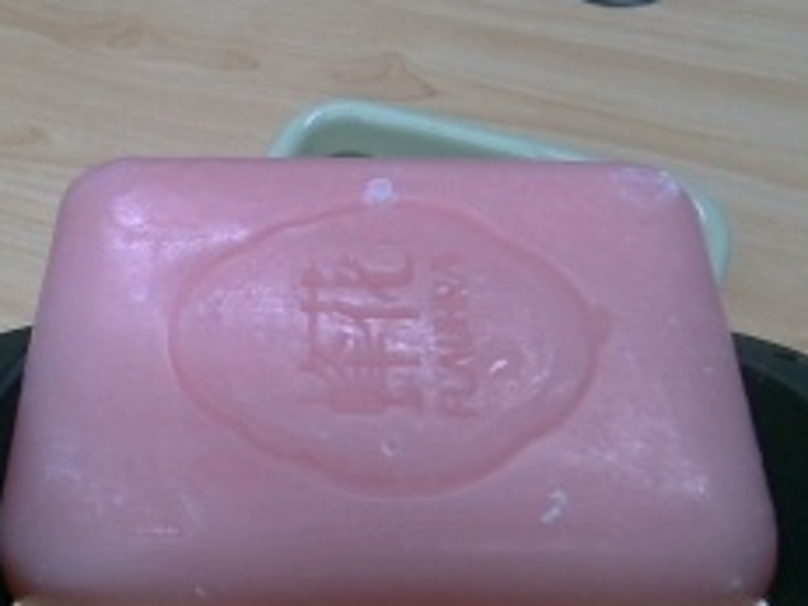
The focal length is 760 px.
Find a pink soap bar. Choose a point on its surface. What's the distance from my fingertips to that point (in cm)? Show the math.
Where the fingertips would meet: pixel (366, 383), depth ≈ 11.2 cm
Pink soap bar: pixel (386, 418), depth ≈ 7.4 cm
Ahead = object depth - fingertip depth = 7.4 - 11.2 = -3.8 cm
Right of the fingertips ≈ -0.1 cm
Down from the fingertips ≈ 0.1 cm
Total distance = √(ahead² + right² + down²) = √((-3.8)² + (-0.1)² + 0.1²) = 3.8 cm
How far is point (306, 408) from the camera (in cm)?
7.5
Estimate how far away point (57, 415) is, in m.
0.076
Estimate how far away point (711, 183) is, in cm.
23.3
